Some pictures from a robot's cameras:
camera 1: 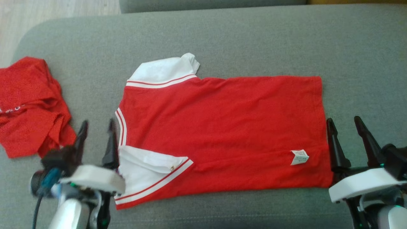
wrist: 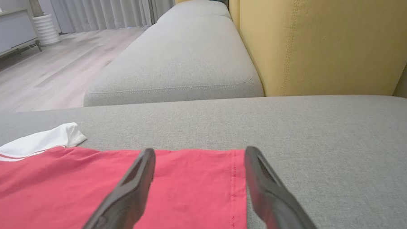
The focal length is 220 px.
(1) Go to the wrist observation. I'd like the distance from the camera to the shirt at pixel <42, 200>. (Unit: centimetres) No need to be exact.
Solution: 26
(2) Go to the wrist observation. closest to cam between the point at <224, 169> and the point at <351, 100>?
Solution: point at <224, 169>
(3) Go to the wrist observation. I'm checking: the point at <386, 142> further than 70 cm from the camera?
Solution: Nope
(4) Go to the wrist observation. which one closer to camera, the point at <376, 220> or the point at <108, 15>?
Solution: point at <376, 220>
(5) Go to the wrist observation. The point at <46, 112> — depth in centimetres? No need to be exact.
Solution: 50
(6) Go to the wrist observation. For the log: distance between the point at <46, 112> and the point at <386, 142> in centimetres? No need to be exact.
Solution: 66
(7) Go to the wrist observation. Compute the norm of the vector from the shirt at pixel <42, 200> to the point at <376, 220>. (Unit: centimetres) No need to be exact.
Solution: 38
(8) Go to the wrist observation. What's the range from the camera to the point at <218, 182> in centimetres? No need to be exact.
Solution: 26
